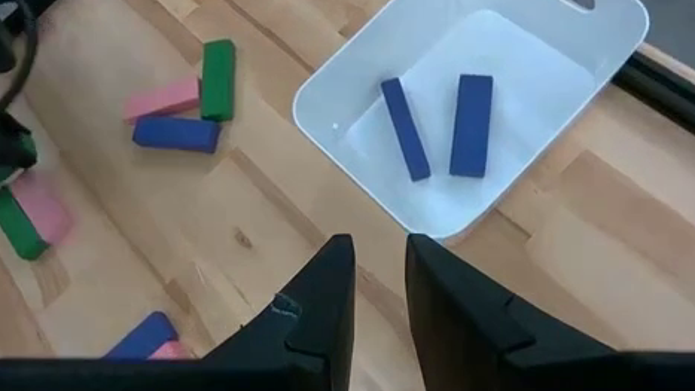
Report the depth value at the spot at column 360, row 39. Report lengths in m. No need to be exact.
0.32
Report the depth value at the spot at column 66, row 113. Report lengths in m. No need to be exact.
0.46
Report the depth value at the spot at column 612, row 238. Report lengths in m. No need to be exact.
0.32
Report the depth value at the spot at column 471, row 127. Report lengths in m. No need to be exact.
0.35
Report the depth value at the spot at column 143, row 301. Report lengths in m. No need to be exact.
0.38
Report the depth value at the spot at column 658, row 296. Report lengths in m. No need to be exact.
0.31
